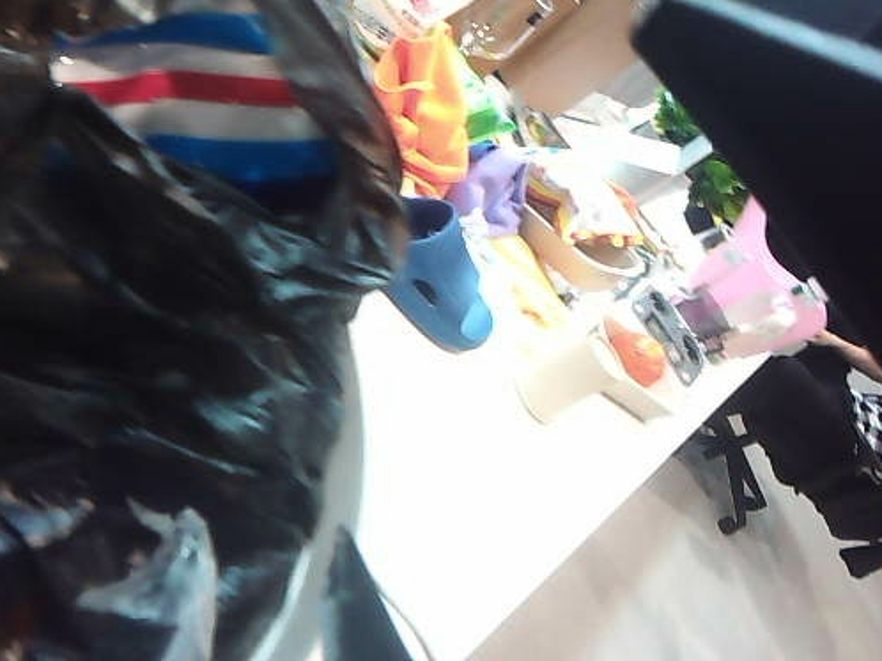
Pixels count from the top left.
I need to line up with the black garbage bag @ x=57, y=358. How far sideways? Left by 1.8 in.
